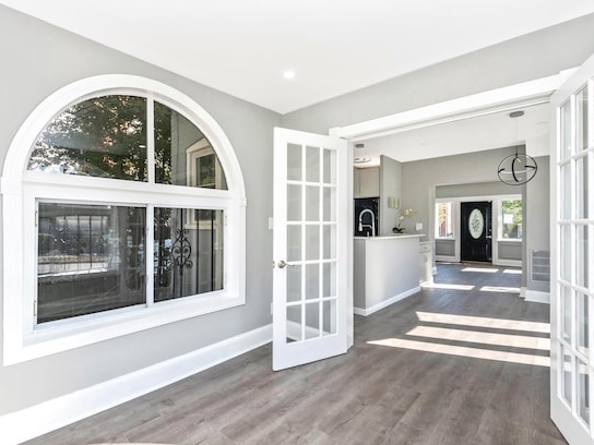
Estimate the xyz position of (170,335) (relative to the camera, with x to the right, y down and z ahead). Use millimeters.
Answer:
(-1060, 946, 2655)

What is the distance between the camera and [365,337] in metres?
3.76

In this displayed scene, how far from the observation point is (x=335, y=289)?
10.5ft

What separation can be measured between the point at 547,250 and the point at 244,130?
5488 millimetres

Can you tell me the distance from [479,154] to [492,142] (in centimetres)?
184

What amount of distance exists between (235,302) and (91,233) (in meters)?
1.44

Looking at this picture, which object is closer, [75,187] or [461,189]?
[75,187]

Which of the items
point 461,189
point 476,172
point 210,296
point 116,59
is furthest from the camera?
point 461,189

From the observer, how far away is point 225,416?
216 centimetres

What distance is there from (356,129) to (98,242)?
2.42 m

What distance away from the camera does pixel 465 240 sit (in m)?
10.9

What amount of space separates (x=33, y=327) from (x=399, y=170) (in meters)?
7.69

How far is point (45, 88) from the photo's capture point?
201 centimetres

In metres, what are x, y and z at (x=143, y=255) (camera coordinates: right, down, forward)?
(-1.27, 0.28, 2.62)

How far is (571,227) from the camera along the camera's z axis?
1955 millimetres

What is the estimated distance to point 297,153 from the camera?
3058 mm

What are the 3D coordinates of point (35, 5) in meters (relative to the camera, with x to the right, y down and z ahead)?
(-1.56, -1.29, 1.88)

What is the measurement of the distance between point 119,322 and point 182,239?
860mm

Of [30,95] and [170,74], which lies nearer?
[30,95]

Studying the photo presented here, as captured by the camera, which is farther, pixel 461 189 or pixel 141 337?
pixel 461 189

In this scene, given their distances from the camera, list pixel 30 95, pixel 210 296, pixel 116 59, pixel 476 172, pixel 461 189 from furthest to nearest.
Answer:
pixel 461 189, pixel 476 172, pixel 210 296, pixel 116 59, pixel 30 95

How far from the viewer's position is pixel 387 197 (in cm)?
734

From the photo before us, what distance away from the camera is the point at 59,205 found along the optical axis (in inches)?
85.1
